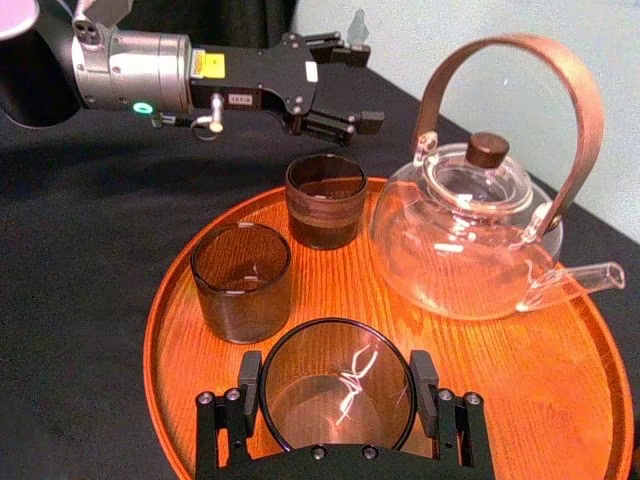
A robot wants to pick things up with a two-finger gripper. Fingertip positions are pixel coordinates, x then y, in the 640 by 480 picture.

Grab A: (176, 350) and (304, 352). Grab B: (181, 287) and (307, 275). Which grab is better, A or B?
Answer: B

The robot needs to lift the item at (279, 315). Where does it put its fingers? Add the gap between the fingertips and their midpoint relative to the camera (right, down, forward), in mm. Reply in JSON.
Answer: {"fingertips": [[182, 293], [306, 272]], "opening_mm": 88, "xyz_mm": [-55, 26, 282]}

